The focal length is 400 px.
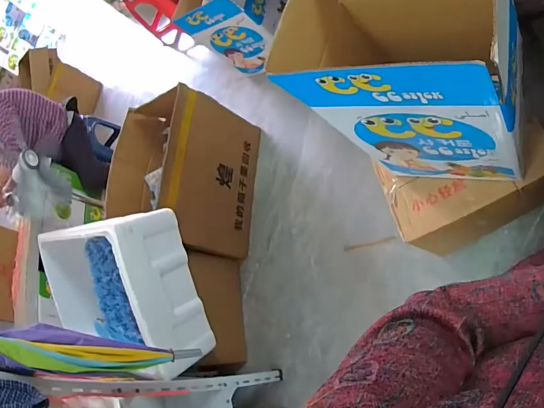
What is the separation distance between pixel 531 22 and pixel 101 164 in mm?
1692

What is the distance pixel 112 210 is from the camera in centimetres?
137.5

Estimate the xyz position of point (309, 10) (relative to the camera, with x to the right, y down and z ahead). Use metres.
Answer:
(0.048, -0.309, 0.583)

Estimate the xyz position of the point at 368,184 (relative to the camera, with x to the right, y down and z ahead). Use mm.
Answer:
(305, -62, 1228)

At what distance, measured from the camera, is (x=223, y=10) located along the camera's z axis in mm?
1329

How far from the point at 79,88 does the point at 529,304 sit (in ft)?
9.739

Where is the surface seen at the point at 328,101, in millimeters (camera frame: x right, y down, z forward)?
(75, -140, 524)

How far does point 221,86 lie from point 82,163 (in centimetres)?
75.1

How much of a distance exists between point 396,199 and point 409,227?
3.13 inches

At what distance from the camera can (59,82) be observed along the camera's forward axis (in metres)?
2.456

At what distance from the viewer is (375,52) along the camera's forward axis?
67.4cm

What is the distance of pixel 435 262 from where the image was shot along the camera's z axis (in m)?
1.049

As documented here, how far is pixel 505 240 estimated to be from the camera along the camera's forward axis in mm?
938

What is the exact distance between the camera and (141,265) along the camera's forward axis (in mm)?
947

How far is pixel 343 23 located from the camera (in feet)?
2.115

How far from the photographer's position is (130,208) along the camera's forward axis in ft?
4.794
